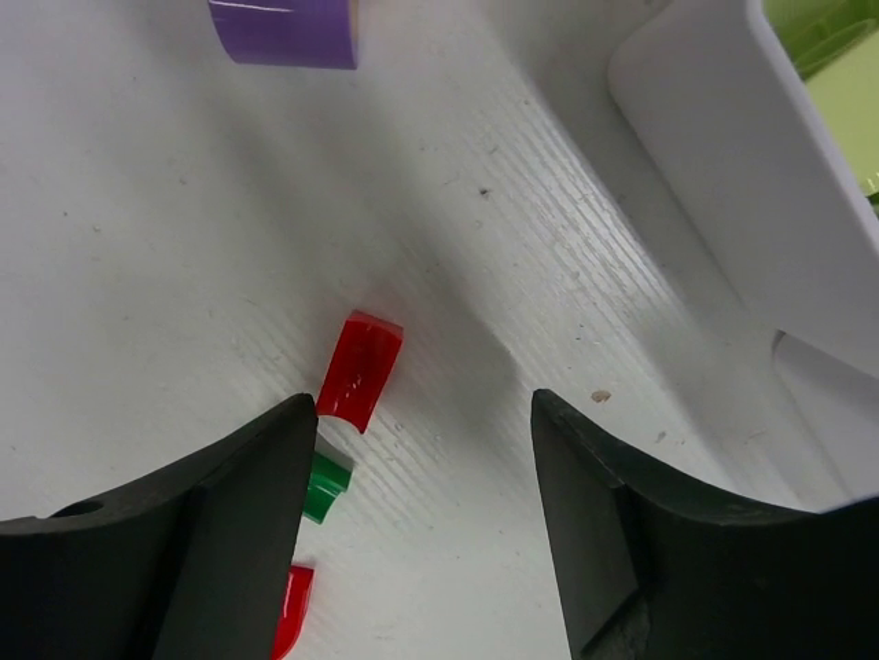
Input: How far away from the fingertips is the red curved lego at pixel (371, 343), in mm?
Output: 23 millimetres
